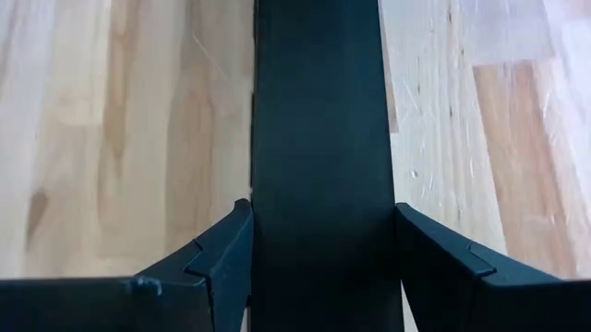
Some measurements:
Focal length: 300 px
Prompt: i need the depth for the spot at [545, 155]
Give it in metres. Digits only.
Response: 0.152

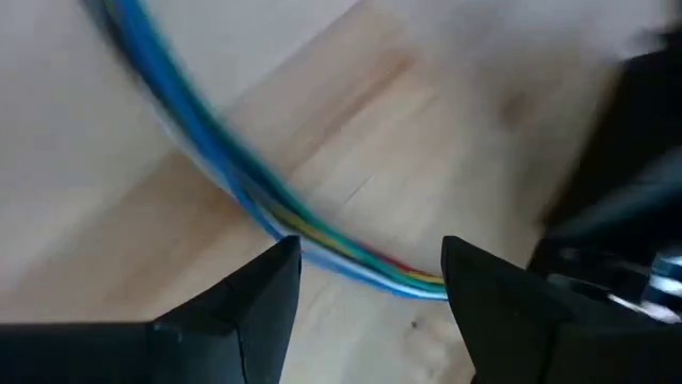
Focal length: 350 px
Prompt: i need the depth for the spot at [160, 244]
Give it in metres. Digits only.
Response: 0.105

